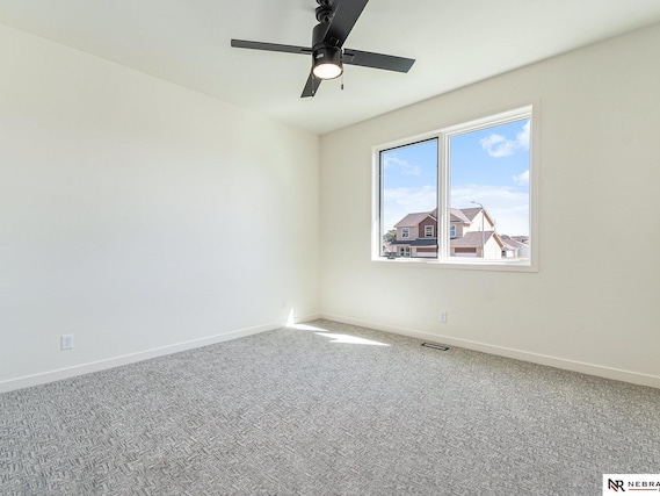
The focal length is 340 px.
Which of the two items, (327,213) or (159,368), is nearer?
(159,368)

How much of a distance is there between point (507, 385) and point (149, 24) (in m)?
3.84

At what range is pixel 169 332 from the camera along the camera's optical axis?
3.32 meters

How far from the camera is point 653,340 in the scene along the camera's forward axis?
8.66 ft

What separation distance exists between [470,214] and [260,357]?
264 centimetres

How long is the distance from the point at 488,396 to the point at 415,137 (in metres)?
2.83

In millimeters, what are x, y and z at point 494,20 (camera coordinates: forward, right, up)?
(2495, 1188, 1650)

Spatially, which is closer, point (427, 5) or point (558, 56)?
point (427, 5)

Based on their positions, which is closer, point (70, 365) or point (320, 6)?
point (320, 6)

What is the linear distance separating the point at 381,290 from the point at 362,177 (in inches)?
59.7

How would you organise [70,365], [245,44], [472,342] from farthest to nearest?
[472,342] → [70,365] → [245,44]

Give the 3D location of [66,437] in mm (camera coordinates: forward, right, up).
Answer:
(1851, -1508, -1081)

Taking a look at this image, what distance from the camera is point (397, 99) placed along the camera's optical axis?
3.77 m

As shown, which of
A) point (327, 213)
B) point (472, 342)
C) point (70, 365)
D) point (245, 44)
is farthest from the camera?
point (327, 213)

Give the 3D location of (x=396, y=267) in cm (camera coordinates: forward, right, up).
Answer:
(416, 80, -24)

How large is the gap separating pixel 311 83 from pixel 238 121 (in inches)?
66.2

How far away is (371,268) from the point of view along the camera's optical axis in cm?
440

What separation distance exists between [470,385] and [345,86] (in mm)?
2946

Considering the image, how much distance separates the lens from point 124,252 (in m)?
3.01

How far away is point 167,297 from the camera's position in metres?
3.31

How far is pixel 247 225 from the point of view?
404 centimetres

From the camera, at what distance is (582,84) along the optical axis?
2.88 m

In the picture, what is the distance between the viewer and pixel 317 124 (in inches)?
179
